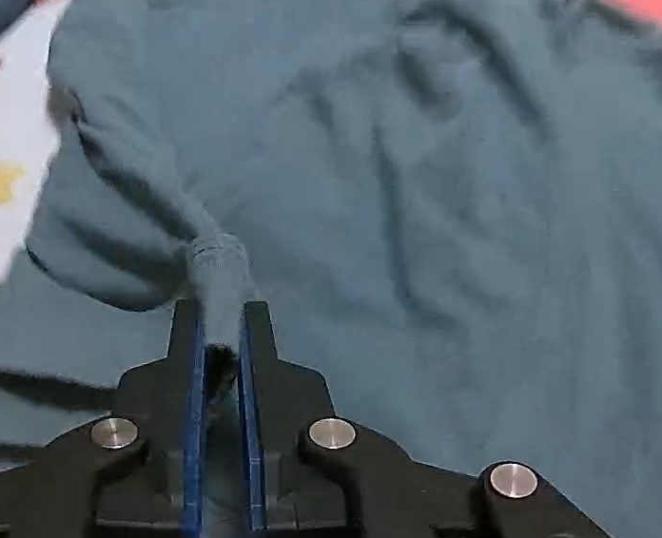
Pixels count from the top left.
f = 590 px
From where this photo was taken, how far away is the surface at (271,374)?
roughly 10.3cm

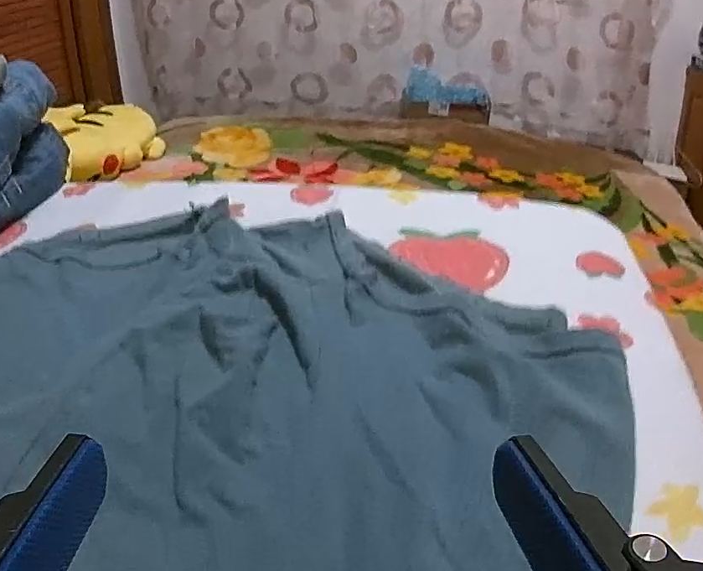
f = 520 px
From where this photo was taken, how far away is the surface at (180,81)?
roughly 212.4cm

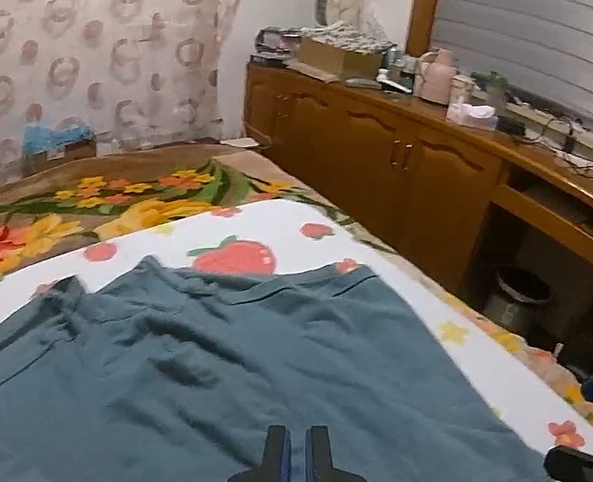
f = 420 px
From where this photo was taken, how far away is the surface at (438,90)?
roughly 162.0cm

